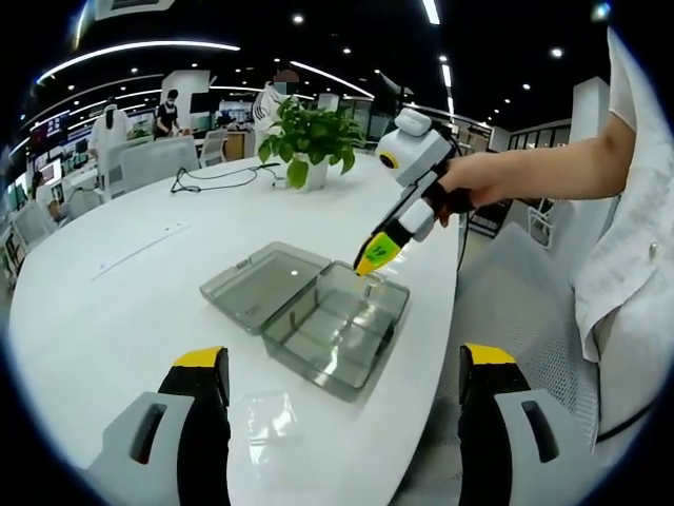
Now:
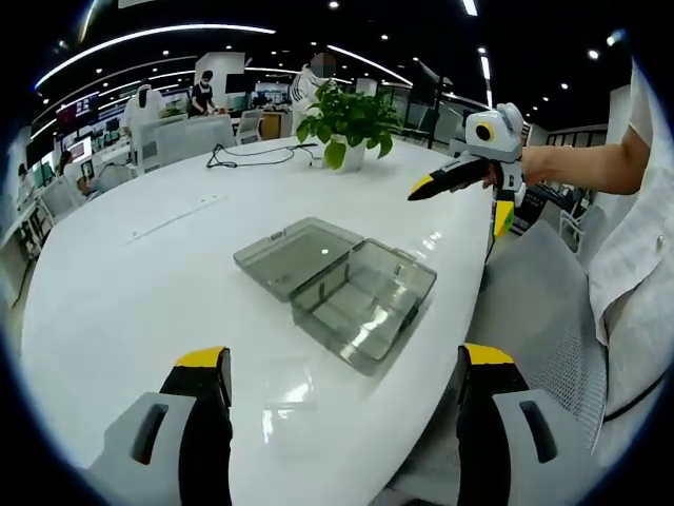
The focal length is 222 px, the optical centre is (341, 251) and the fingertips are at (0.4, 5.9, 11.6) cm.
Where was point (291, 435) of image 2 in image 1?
[280, 468]
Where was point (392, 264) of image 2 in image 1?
[362, 284]
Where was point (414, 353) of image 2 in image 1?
[394, 376]
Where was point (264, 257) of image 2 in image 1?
[232, 288]
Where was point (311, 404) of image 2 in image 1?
[295, 436]
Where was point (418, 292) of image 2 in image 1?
[392, 311]
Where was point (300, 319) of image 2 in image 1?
[274, 352]
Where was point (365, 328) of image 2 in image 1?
[341, 354]
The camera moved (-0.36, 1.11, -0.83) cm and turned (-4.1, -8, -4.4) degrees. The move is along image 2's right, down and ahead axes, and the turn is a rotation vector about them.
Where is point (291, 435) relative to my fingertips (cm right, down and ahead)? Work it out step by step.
Match in image 1: (280, 468)
Lens distortion: too large to triangulate
Depth by eye ≈ 14.3 cm
Right of the camera ≈ -4.4 cm
Down from the camera ≈ 16.3 cm
From the fingertips = (right, down, depth) − fingertips = (-4.4, 16.3, 14.3) − (0.4, 5.9, 11.6) = (-4.8, 10.4, 2.7) cm
Is that point where the fingertips would close? no
